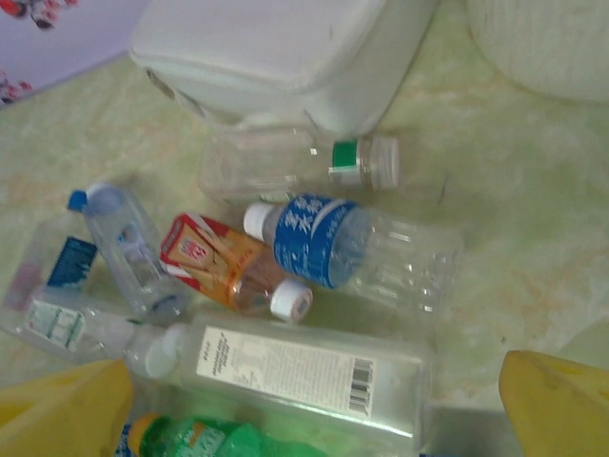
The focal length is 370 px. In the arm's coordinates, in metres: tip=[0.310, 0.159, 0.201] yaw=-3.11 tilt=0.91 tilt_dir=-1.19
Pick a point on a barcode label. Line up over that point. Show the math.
Barcode label: at (360, 395)
Where the gripper would land: (412, 378)
Error right in the image ~ -0.029 m
Error up in the image ~ -0.008 m
Image right, in the arm's axes = (cos(yaw), sin(yaw)) = (cos(-3.11), sin(-3.11)) = (-1.000, -0.032)
Image up, in the arm's axes = (-sin(yaw), cos(yaw)) = (0.032, -1.000)
Move = error right * image right + error up * image up = -0.029 * (-1.000, -0.032) + (-0.008) * (0.032, -1.000) = (0.029, 0.009) m
New position = tip + move = (0.310, 0.159) + (0.029, 0.009) = (0.339, 0.168) m
Length of the move = sqrt(0.029**2 + 0.009**2) = 0.030 m
Lined up before the move (within 0.02 m)? 0.030 >= 0.02, so no
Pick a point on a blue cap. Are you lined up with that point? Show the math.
Blue cap: at (77, 202)
Where the gripper would land: (412, 378)
Error right in the image ~ -0.344 m
Error up in the image ~ 0.191 m
Image right, in the arm's axes = (cos(yaw), sin(yaw)) = (cos(-3.11), sin(-3.11)) = (-1.000, -0.032)
Image up, in the arm's axes = (-sin(yaw), cos(yaw)) = (0.032, -1.000)
Move = error right * image right + error up * image up = -0.344 * (-1.000, -0.032) + 0.191 * (0.032, -1.000) = (0.350, -0.180) m
New position = tip + move = (0.310, 0.159) + (0.350, -0.180) = (0.660, -0.021) m
Length of the move = sqrt(0.350**2 + (-0.180)**2) = 0.394 m
Lined up (within 0.02 m)? 0.394 >= 0.02, so no
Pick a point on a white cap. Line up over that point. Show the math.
White cap: at (292, 297)
Where the gripper would land: (412, 378)
Error right in the image ~ -0.078 m
Error up in the image ~ 0.057 m
Image right, in the arm's axes = (cos(yaw), sin(yaw)) = (cos(-3.11), sin(-3.11)) = (-1.000, -0.032)
Image up, in the arm's axes = (-sin(yaw), cos(yaw)) = (0.032, -1.000)
Move = error right * image right + error up * image up = -0.078 * (-1.000, -0.032) + 0.057 * (0.032, -1.000) = (0.080, -0.055) m
New position = tip + move = (0.310, 0.159) + (0.080, -0.055) = (0.390, 0.104) m
Length of the move = sqrt(0.080**2 + (-0.055)**2) = 0.097 m
Lined up before the move (within 0.02 m)? 0.097 >= 0.02, so no
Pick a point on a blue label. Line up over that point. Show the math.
Blue label: at (72, 266)
Where the gripper would land: (412, 378)
Error right in the image ~ -0.345 m
Error up in the image ~ 0.120 m
Image right, in the arm's axes = (cos(yaw), sin(yaw)) = (cos(-3.11), sin(-3.11)) = (-1.000, -0.032)
Image up, in the arm's axes = (-sin(yaw), cos(yaw)) = (0.032, -1.000)
Move = error right * image right + error up * image up = -0.345 * (-1.000, -0.032) + 0.120 * (0.032, -1.000) = (0.349, -0.109) m
New position = tip + move = (0.310, 0.159) + (0.349, -0.109) = (0.659, 0.050) m
Length of the move = sqrt(0.349**2 + (-0.109)**2) = 0.366 m
Lined up before the move (within 0.02 m)? 0.366 >= 0.02, so no
